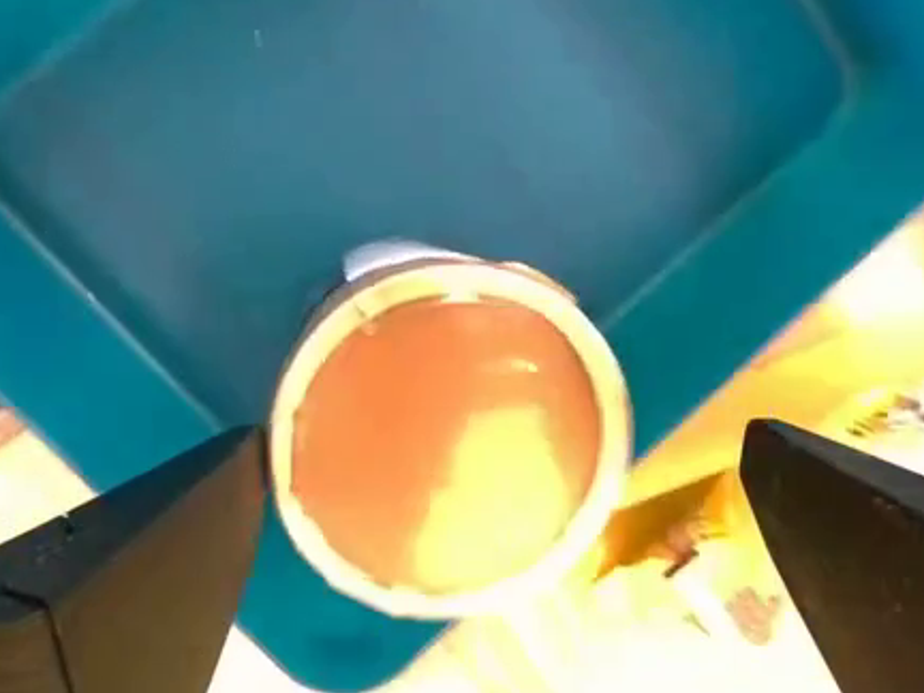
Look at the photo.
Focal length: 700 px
**How far is the small round can seen at (x=450, y=465) from my fingertips in millimetres? Just the number.**
12

**What's the distance from the claw tips to the teal bin seen at (x=416, y=155) in millimetres? Just the number.**
129

